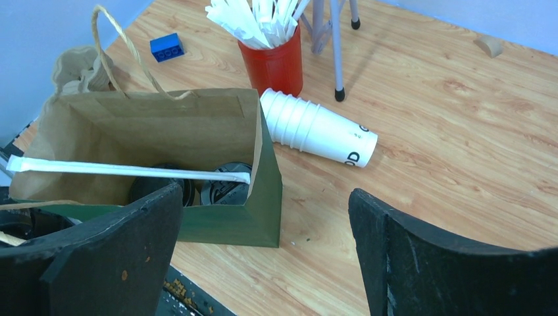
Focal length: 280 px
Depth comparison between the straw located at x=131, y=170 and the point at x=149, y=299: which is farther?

Farther: the straw located at x=131, y=170

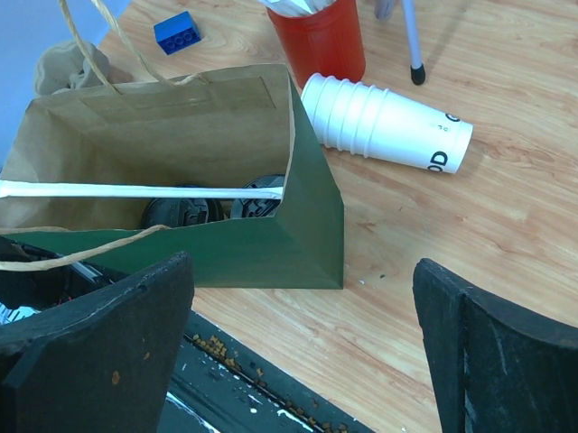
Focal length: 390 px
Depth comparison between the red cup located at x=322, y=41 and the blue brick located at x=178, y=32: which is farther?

Farther: the blue brick

